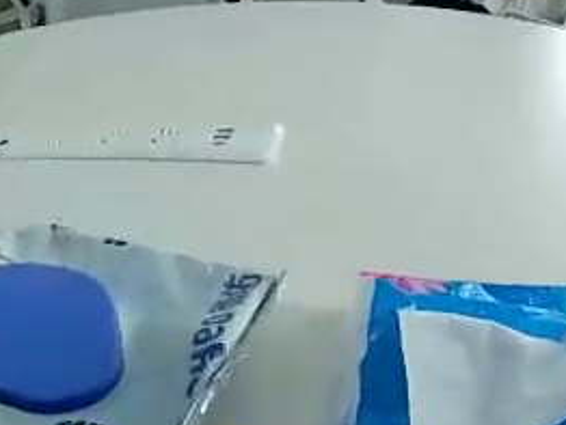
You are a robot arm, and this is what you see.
What is the depth value of point [376, 83]? Round it. The estimated depth of point [376, 83] from the camera is 43 cm.
Determine whether point [452, 61] is positioned at a distance of less than 110 cm from the camera. Reply YES or NO. YES.
Find the real distance, not the image one, between point [11, 298] and point [348, 372]. Round it. A straight line from point [11, 298] to point [348, 372] would be 14 cm long.
Does the camera see point [59, 335] from a shorter distance than point [150, 102]? Reply YES or NO. YES.
Which is closer to the camera if you compare point [135, 5] and point [11, 298]? From the camera's viewpoint, the closer of point [135, 5] and point [11, 298] is point [11, 298].
is point [348, 372] closer than 10 cm to the camera
Reply YES or NO. NO.
Distance, point [376, 83] to point [135, 5]? Round it. As the crow flies, point [376, 83] to point [135, 5] is 82 cm.
